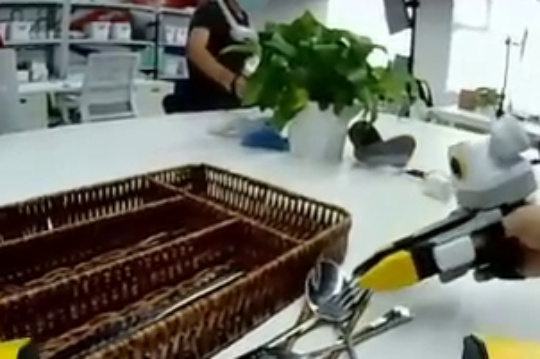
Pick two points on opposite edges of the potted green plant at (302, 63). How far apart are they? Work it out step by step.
True size ≈ 27.0 cm
Edge pixels: (266, 25), (354, 117)
Size in pixels = √((354 - 266)² + (117 - 25)²) = 127 px
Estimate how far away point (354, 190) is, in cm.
64.2
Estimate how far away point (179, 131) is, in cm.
103.1
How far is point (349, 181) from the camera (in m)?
0.693
